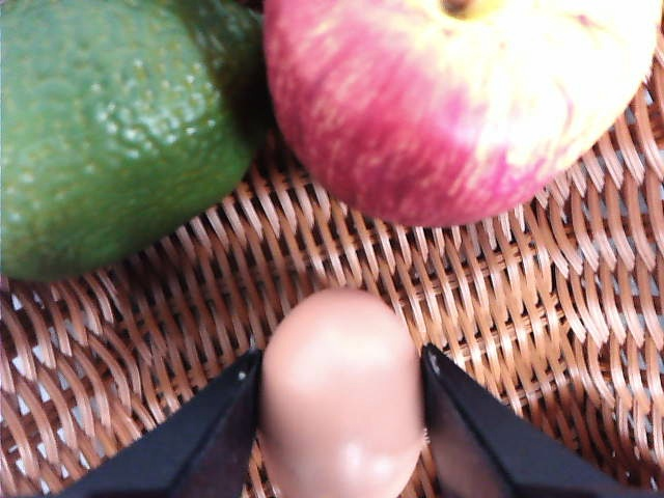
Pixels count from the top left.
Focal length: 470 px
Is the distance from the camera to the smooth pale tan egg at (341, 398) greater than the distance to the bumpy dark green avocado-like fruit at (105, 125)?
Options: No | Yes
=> Yes
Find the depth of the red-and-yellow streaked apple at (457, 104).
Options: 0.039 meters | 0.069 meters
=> 0.069 meters
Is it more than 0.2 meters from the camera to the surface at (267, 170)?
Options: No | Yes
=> No
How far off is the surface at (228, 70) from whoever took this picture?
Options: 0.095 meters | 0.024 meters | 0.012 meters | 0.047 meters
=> 0.095 meters
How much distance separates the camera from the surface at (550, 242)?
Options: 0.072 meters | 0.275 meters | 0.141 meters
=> 0.141 meters
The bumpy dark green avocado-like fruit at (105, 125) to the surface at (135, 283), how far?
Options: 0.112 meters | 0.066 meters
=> 0.066 meters
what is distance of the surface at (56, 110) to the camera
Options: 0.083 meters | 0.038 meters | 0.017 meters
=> 0.083 meters
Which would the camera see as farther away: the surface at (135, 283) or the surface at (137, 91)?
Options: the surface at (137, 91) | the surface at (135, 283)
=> the surface at (135, 283)
